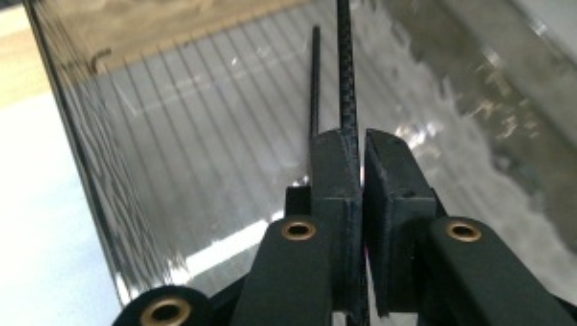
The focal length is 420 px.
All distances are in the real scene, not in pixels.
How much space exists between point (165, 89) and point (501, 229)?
194 mm

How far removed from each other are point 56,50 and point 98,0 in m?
0.062

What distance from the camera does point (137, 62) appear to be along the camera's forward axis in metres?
0.246

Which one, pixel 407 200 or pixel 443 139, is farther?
pixel 443 139

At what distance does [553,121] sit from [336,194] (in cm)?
14.5

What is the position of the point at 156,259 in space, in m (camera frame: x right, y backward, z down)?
(-0.060, -0.199, 0.044)

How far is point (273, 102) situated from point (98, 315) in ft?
0.434

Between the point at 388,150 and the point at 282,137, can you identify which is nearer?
the point at 388,150

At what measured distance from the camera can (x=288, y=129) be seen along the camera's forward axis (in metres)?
0.228

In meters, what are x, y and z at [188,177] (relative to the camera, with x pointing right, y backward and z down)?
(-0.050, -0.217, 0.007)

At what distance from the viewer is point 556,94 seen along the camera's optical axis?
6.66 inches

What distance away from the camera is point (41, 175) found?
21.9 centimetres

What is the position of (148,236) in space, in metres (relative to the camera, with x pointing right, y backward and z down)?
(-0.064, -0.200, 0.034)

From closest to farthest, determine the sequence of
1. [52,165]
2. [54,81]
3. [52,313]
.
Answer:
1. [54,81]
2. [52,313]
3. [52,165]

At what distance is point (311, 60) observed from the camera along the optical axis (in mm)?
247

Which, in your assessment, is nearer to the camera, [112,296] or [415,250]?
[415,250]

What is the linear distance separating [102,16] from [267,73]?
0.094 m

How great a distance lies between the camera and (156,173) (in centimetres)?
21.8

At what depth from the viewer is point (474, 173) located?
0.701 feet

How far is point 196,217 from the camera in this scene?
20.9 centimetres

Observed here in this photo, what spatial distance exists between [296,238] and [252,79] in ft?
0.597

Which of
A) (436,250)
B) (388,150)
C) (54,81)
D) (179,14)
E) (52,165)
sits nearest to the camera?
(436,250)

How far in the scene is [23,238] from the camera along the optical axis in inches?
8.12
